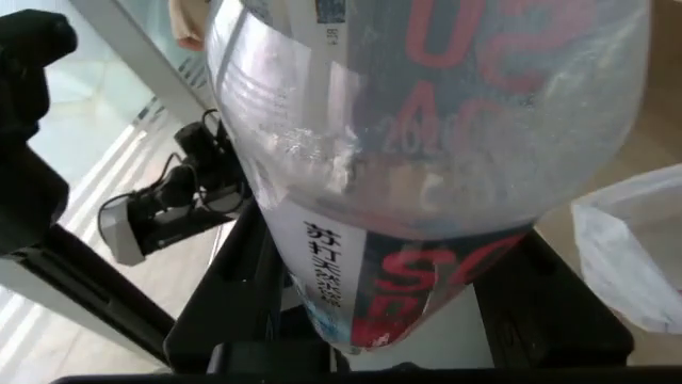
Give me the depth of pixel (70, 262). Answer in inches. Tell me briefly. -> I'd estimate 14.9 inches.
quick check: pixel (74, 286) or pixel (20, 37) closer to cam? Tell me briefly. -> It's pixel (20, 37).
Pixel (43, 177) is how far from the camera (inches)? Tell me briefly. -> Roughly 12.3 inches.
I'd like the distance from the camera to pixel (650, 334). Answer in inches. Tell me briefly. -> Maybe 18.2 inches.
